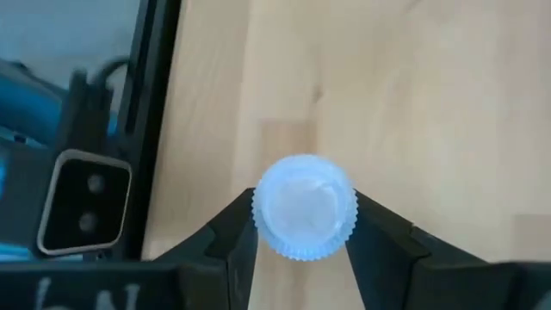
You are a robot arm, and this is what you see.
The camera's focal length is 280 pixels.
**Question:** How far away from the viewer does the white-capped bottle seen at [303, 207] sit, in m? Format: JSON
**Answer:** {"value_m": 0.08}

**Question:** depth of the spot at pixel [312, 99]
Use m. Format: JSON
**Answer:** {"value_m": 0.16}

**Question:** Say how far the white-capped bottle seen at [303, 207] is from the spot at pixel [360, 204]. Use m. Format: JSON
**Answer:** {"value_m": 0.02}

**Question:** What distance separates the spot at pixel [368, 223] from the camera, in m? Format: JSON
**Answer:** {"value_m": 0.08}

